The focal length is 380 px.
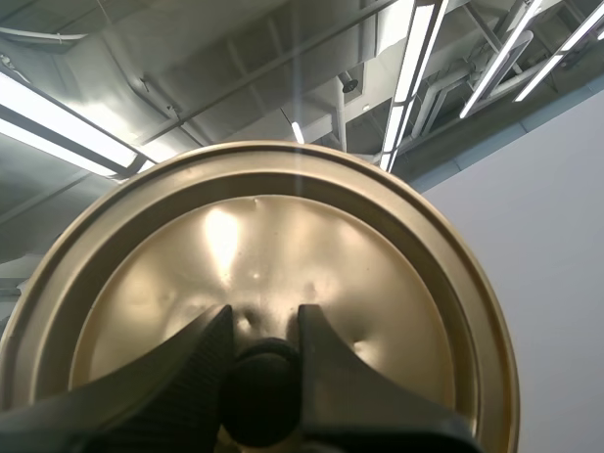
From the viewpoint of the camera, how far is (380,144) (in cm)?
346.7

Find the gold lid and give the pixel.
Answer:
(281, 238)

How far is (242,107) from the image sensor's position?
1911mm

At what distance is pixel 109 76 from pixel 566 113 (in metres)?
1.563

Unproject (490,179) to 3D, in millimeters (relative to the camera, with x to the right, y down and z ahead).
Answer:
(206, -51, 410)

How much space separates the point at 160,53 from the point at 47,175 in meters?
0.830

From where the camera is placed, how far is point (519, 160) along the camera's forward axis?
40.8 cm

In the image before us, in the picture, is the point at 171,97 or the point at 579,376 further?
the point at 171,97

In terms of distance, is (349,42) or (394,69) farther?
(394,69)

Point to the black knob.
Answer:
(261,393)

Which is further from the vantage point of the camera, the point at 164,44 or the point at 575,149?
the point at 164,44

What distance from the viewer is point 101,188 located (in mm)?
2008

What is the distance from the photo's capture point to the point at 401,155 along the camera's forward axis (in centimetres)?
373.9

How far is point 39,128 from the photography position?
1.139 meters

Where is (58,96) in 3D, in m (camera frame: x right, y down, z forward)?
(-0.958, -0.513, 1.488)

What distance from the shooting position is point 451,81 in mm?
2789

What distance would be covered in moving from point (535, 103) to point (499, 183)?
376.0cm

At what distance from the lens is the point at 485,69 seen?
2.579 meters

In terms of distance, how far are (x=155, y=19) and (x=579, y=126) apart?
4.563 ft
